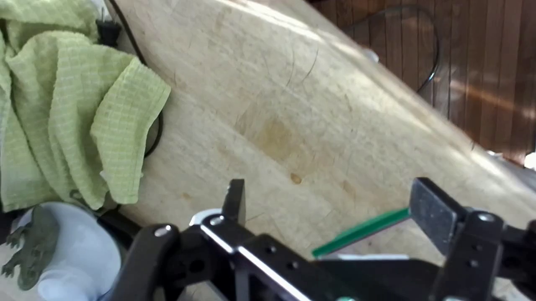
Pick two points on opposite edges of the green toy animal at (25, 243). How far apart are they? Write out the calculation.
Physical span ~ 7.6 cm
Endpoints: (11, 234), (51, 260)
Apparent span = sqrt((51 - 11)**2 + (260 - 234)**2) = 48 px
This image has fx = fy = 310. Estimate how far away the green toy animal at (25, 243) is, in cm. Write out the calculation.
Distance = focal length * physical span / apparent span = 310 * 7.6 / 48 = 49.1 cm
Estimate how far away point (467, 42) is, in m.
1.195
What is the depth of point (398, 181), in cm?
39.3
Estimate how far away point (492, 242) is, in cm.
9.3
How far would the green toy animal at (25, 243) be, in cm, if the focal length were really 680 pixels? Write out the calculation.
Distance = focal length * physical span / apparent span = 680 * 7.6 / 48 = 107.7 cm
